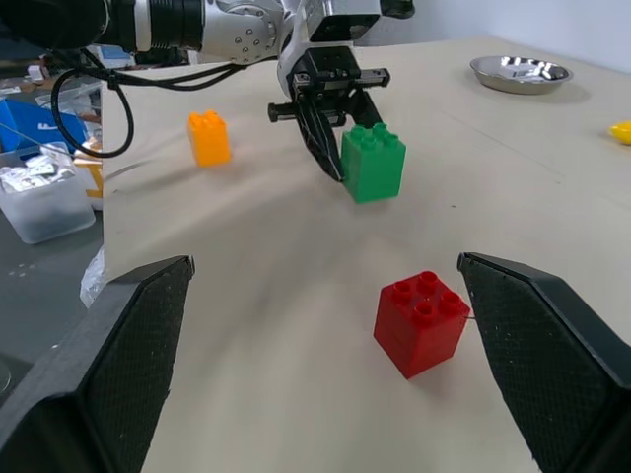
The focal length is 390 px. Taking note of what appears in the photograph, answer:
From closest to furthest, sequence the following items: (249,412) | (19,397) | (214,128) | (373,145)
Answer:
(19,397)
(249,412)
(373,145)
(214,128)

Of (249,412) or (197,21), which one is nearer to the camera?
(249,412)

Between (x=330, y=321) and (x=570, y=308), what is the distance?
16.3cm

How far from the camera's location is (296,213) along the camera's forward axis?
31.0cm

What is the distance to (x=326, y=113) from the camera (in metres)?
0.338

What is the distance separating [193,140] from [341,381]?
0.853 ft

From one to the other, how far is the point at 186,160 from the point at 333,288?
221 millimetres

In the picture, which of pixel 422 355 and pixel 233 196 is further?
pixel 233 196

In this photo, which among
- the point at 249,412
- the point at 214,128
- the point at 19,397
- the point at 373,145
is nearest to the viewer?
the point at 19,397

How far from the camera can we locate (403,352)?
0.190 m

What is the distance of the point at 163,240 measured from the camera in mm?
283

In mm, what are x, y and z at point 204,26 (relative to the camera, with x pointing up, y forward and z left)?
(174, 322, 87)

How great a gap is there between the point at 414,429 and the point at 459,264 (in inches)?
4.06

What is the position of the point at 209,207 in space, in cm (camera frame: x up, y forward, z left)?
(2.2, 31.8, 8.1)

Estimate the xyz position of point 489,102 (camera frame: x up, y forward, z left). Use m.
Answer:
(0.179, 0.524, -0.246)

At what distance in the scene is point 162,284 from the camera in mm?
83

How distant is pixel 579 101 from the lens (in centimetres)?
52.5

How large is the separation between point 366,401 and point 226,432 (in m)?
0.066

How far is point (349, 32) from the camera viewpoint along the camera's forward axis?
302 mm

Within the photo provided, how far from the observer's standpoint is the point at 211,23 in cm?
32.3

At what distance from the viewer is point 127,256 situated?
268 mm

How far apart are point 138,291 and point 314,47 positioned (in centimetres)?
29.3
